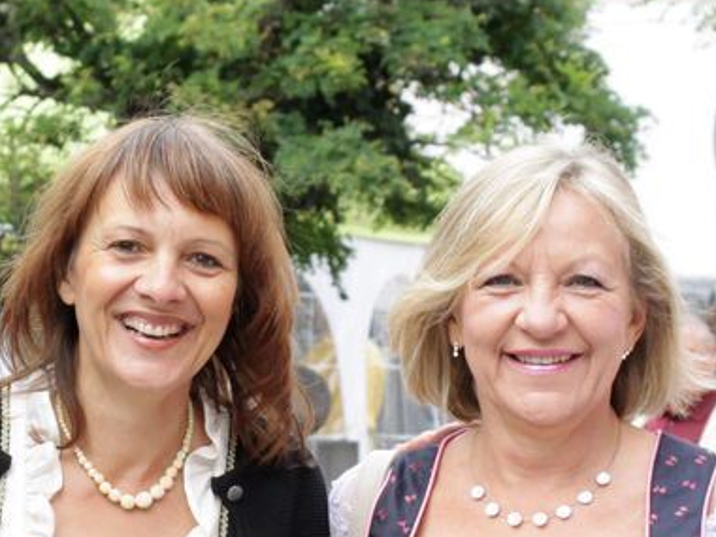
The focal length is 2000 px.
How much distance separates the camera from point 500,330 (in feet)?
9.00

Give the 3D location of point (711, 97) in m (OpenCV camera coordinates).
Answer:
(2.48, -1.20, 14.30)

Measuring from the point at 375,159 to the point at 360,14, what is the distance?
700 mm

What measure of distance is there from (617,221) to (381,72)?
6.06 meters

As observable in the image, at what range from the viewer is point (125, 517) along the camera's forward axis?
2.68m

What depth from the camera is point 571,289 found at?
276cm

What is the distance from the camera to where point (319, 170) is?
8.39 metres

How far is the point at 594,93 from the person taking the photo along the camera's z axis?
900 cm

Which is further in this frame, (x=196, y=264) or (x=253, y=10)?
(x=253, y=10)

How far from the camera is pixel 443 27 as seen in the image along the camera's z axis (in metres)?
8.53

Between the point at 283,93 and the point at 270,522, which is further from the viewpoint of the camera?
the point at 283,93

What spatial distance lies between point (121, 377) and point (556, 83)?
6.49 m

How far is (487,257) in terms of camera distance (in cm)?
277

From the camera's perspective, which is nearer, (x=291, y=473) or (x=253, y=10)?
(x=291, y=473)

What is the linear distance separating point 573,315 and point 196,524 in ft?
1.92

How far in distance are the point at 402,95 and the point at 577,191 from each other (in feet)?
20.3

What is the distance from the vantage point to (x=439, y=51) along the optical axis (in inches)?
336

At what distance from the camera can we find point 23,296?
280 centimetres

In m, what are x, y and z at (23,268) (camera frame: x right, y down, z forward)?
(-0.47, 0.00, 2.80)

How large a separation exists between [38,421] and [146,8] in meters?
6.14

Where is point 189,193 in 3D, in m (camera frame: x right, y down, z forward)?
(-0.23, -0.10, 2.67)
